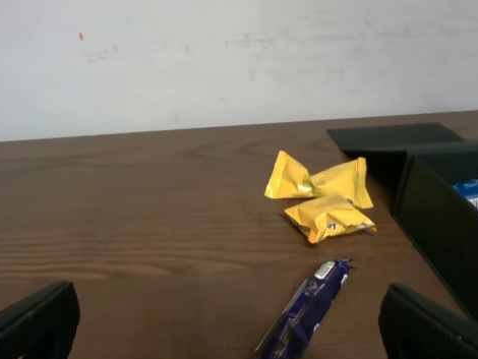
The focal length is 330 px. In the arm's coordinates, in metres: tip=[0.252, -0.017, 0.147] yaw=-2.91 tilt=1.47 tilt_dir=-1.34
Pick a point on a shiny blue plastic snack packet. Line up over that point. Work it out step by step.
Shiny blue plastic snack packet: at (286, 341)
Where the gripper would land: below the picture
Error right in the picture ≈ 0.037 m
Error up in the picture ≈ 0.074 m
Picture right, in the arm's axes = (cos(yaw), sin(yaw)) = (cos(-2.91), sin(-2.91)) = (-0.973, -0.230)
Picture up, in the arm's axes = (-sin(yaw), cos(yaw)) = (0.230, -0.973)
Move = error right · picture right + error up · picture up = 0.037 · (-0.973, -0.230) + 0.074 · (0.230, -0.973) = (-0.019, -0.081) m
New position = tip + move = (0.252, -0.017) + (-0.019, -0.081) = (0.233, -0.098) m
Length of the move = √((-0.019)² + (-0.081)²) = 0.083 m
Already lined up (within 0.02 m)? 0.083 ≥ 0.02, so no
